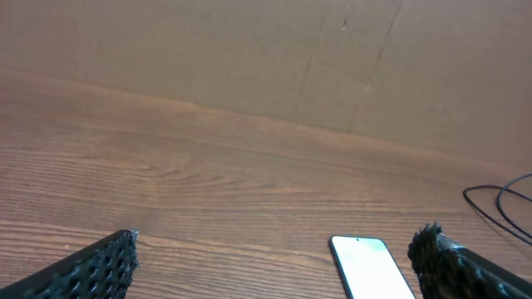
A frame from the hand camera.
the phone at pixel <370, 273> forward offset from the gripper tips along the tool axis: 14 centimeters
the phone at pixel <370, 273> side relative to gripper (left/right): Right
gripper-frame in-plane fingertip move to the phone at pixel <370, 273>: 12 centimeters right, then 18 centimeters down
